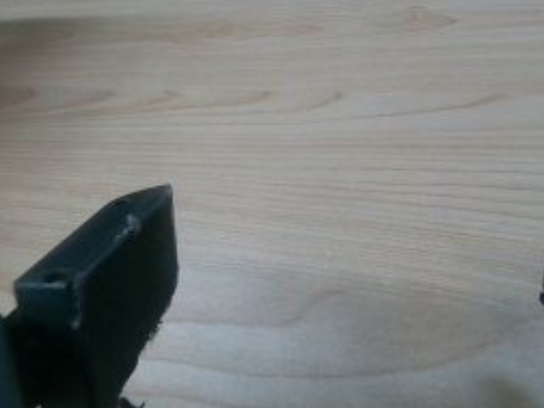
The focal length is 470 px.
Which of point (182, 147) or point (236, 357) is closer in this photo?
point (236, 357)

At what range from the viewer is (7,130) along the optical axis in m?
0.242

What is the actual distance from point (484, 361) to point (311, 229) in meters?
0.067

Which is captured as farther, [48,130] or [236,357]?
[48,130]

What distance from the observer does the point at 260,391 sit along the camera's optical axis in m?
0.127

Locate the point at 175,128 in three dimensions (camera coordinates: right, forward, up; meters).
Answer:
(-0.042, 0.214, 0.034)

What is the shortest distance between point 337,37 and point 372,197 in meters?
0.113

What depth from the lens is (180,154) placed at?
0.201m

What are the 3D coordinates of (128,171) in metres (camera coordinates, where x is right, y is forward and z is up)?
(-0.059, 0.200, 0.014)

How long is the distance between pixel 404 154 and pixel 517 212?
46 mm

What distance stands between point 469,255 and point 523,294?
0.019 metres

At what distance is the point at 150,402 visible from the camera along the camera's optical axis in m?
0.132

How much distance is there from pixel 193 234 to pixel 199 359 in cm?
4.7

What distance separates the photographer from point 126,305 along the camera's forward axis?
7.9 cm

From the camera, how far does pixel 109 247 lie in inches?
2.93

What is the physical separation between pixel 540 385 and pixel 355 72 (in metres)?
0.152

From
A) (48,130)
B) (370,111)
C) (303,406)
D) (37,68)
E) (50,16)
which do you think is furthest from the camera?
(50,16)

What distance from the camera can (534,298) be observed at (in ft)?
0.412

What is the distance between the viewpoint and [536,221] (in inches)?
5.57

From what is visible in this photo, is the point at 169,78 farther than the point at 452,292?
Yes

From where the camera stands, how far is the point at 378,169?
0.171 meters

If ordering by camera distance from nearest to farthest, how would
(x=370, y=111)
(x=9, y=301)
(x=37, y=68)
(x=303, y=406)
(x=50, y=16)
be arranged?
1. (x=303, y=406)
2. (x=9, y=301)
3. (x=370, y=111)
4. (x=37, y=68)
5. (x=50, y=16)

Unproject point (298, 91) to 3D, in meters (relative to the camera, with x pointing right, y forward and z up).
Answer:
(0.013, 0.214, 0.052)
